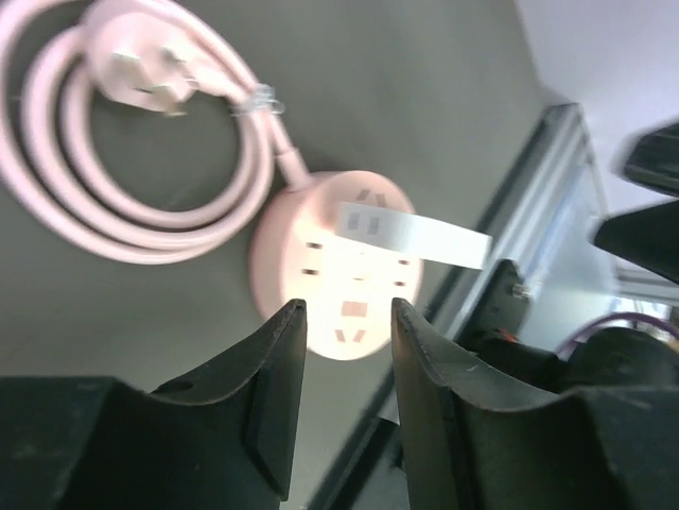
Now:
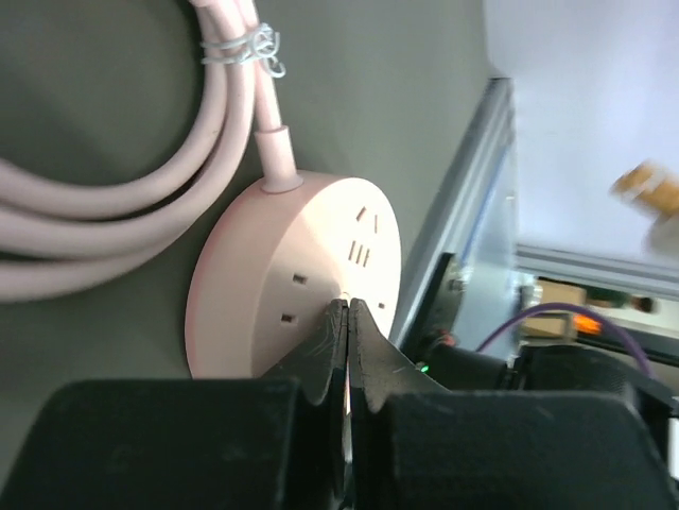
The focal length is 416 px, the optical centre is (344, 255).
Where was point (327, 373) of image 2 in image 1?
on the gripper
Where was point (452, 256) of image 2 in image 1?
[510, 262]
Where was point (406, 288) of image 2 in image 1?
[460, 285]
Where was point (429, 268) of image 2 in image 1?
[483, 270]
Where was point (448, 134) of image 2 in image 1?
[496, 153]
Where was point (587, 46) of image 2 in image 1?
[648, 63]
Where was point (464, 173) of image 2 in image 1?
[524, 189]
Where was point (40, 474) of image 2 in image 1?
on the gripper
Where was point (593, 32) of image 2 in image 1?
[652, 49]
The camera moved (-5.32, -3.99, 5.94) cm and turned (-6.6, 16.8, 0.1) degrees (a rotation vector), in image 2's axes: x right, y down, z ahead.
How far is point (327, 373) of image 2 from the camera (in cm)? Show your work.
In image 1: it moves with the camera, so can't triangulate
Depth by eye: about 8.2 cm
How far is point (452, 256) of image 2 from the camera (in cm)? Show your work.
In image 1: (510, 262)
Lens distortion: small
With the camera's turn undone = (510, 262) rotated by (6.6, -16.8, -0.1) degrees = (380, 215)
Shift in x = 380 - 452 = -72 px
Pixels from centre = 380 - 344 = 36 px
Depth = (focal length * move right - pixels from centre * move ahead) / shift = (416 * (-5.32) - 36 * 5.94) / (-72) = (-2213.12 - 213.84) / (-72) = -2426.96 / (-72) = 33.7 cm
